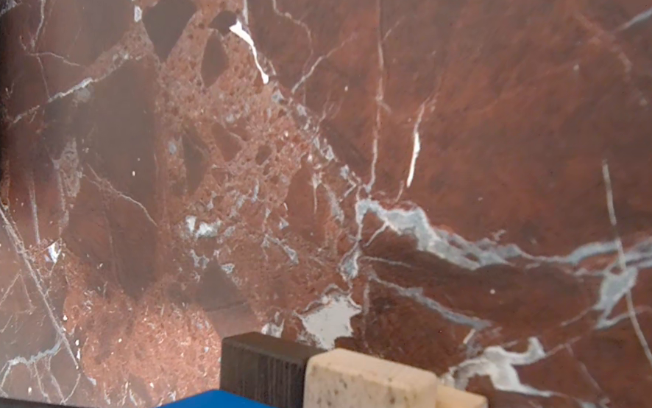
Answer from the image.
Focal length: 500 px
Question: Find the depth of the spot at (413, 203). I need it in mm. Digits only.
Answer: 139

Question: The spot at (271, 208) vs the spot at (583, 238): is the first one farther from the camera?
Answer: yes

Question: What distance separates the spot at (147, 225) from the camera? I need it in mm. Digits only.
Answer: 207

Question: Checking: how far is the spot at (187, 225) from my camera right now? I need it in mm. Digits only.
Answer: 192

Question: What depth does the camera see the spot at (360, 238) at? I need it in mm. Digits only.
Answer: 148

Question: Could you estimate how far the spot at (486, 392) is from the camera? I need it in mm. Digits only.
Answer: 124

